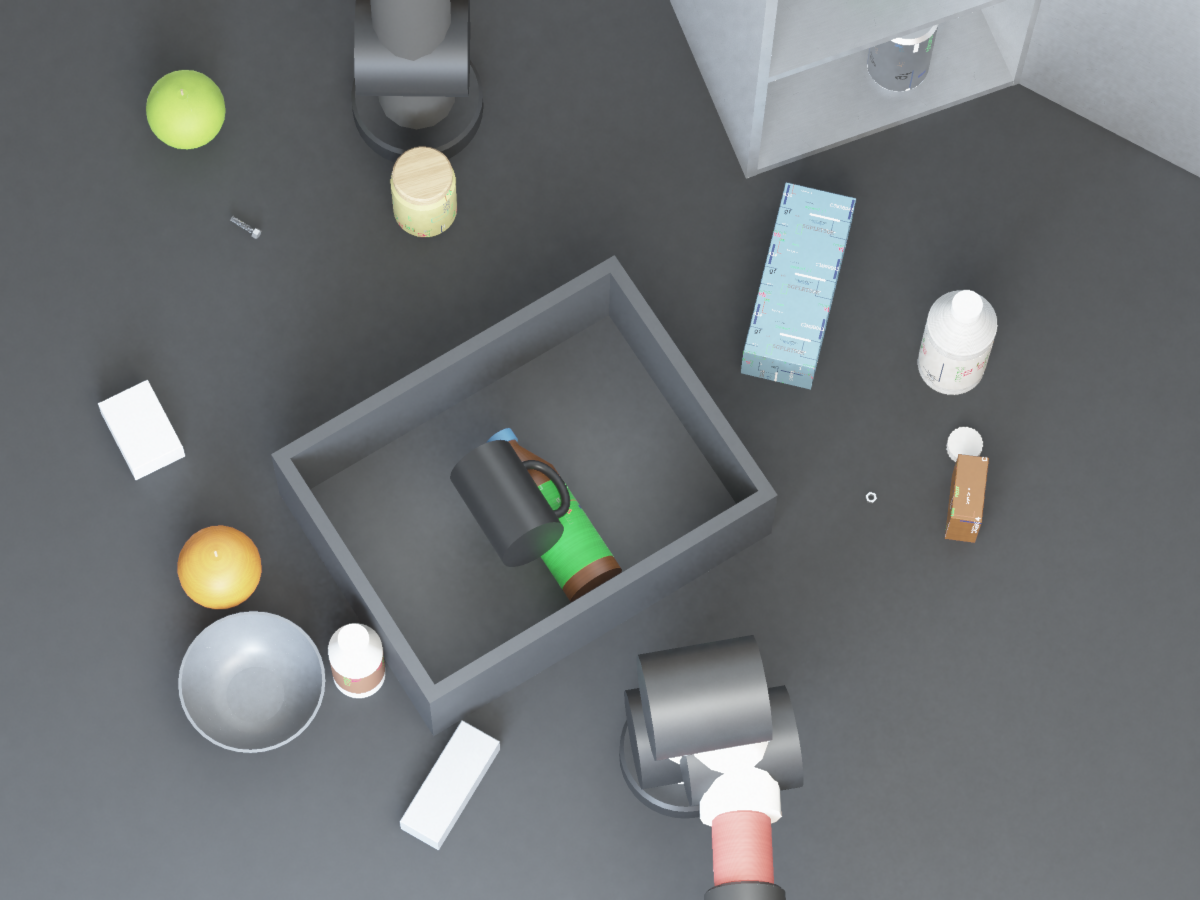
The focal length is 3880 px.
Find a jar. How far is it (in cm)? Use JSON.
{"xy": [423, 192], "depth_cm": 393.8}
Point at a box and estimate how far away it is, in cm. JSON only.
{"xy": [966, 498], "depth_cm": 386.4}
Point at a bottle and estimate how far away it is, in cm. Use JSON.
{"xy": [357, 660], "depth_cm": 377.0}
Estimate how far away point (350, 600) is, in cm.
386.8
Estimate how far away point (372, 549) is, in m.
3.908
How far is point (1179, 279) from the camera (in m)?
4.018
